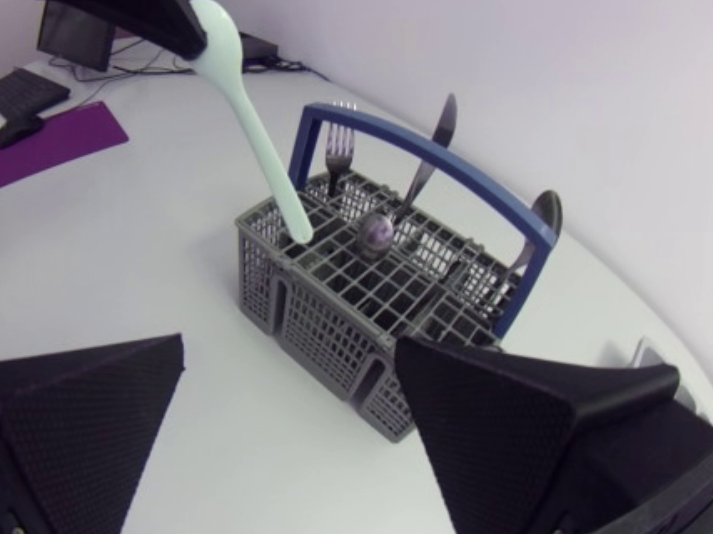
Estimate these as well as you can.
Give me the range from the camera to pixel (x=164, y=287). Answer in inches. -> 14.6 inches.
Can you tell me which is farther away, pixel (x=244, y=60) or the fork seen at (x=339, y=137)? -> Pixel (x=244, y=60).
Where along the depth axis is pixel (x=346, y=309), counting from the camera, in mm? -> 256 millimetres.
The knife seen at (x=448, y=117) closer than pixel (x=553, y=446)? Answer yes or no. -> No.
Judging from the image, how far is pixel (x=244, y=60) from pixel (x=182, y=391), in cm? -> 92.7 centimetres.
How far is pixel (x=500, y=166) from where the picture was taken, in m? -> 0.710 metres.
